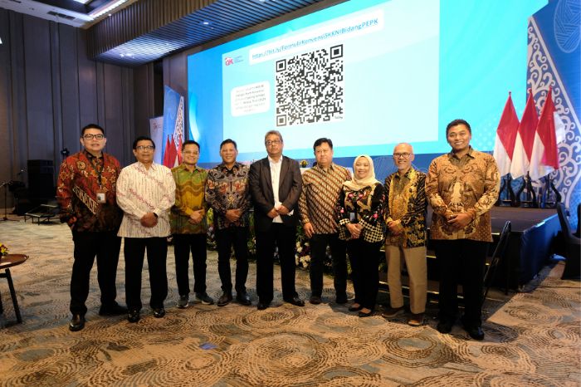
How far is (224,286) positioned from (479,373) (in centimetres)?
193

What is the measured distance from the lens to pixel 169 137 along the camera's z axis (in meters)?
10.1

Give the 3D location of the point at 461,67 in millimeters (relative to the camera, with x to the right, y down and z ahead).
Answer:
(2300, -1687, 5211)

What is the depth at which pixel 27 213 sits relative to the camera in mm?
9516

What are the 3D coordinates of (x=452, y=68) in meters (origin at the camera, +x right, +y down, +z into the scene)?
(2.20, -1.70, 5.27)

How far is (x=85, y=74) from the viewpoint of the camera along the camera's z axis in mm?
11211

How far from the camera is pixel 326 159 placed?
3.02 m

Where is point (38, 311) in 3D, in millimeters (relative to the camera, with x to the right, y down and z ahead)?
(-1973, 926, 3041)

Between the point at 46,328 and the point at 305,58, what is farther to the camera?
the point at 305,58

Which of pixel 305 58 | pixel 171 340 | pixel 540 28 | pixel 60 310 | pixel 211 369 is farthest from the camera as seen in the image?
pixel 305 58

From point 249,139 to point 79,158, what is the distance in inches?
206

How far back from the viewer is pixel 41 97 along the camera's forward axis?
34.5 ft

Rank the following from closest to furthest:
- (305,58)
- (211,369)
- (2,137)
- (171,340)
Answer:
(211,369) → (171,340) → (305,58) → (2,137)

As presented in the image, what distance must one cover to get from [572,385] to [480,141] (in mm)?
3854

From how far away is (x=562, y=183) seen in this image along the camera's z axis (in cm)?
478

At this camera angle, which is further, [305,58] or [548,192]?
[305,58]

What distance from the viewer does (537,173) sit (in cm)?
477

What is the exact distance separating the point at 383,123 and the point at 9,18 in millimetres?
10017

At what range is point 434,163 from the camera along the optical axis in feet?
8.45

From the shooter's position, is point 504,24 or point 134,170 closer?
point 134,170

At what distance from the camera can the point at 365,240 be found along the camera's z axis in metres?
2.77

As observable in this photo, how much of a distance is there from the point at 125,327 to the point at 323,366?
1443mm

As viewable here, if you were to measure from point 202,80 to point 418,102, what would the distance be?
5.29 metres
